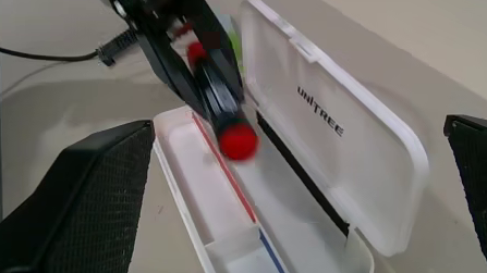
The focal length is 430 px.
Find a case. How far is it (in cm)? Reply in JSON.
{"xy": [278, 221], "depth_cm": 27.4}
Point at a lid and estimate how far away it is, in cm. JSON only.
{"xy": [363, 156], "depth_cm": 22.9}
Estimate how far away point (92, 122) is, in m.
0.372
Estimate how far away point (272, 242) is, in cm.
26.2
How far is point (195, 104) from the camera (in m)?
0.233
